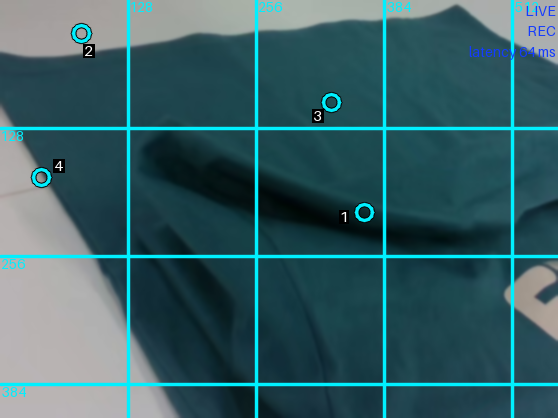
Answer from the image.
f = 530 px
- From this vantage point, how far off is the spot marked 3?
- Along the camera's viewing axis, the spot marked 3 is 429 millimeters out.
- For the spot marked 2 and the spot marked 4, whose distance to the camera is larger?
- Of the spot marked 2 and the spot marked 4, the one sitting further away is the spot marked 2.
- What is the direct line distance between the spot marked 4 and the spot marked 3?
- The real-world distance between the spot marked 4 and the spot marked 3 is approximately 227 millimeters.
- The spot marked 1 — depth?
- Along the camera's viewing axis, the spot marked 1 is 289 millimeters out.
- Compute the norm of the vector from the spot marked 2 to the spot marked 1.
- Going straight from the spot marked 2 to the spot marked 1 covers 315 millimeters.
